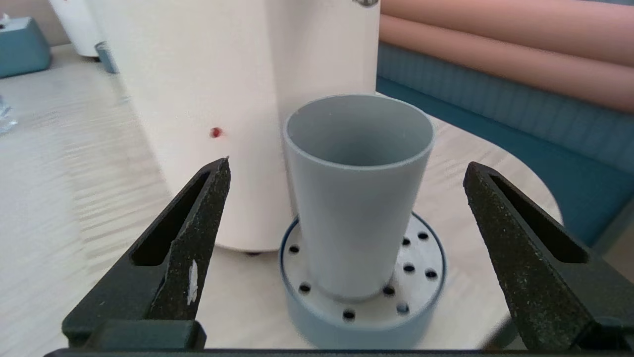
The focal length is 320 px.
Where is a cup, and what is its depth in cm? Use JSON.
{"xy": [357, 135], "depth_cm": 21.7}
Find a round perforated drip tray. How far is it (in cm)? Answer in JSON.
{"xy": [379, 323], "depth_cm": 20.8}
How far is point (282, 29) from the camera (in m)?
0.190
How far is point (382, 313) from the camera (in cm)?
21.4
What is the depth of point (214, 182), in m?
0.117
